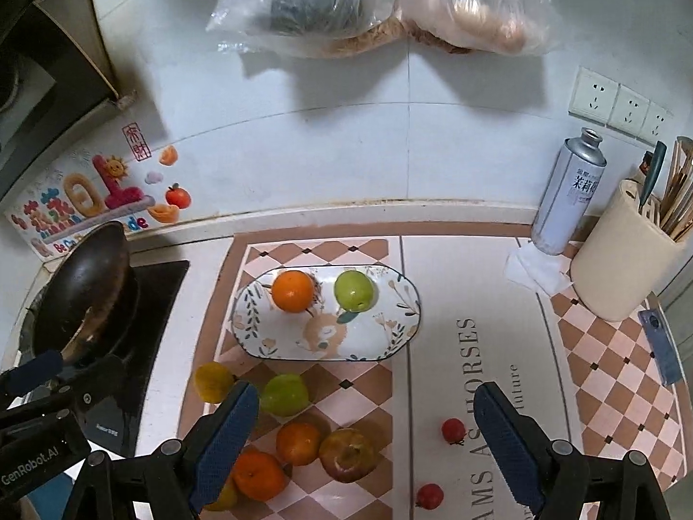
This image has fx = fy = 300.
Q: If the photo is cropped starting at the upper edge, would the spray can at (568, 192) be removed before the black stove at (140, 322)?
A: Yes.
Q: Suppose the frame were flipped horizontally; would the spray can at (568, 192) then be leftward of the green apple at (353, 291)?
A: Yes.
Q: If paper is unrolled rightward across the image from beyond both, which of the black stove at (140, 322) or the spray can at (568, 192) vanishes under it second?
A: The spray can.
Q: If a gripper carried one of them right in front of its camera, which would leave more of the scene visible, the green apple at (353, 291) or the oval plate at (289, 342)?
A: The green apple.
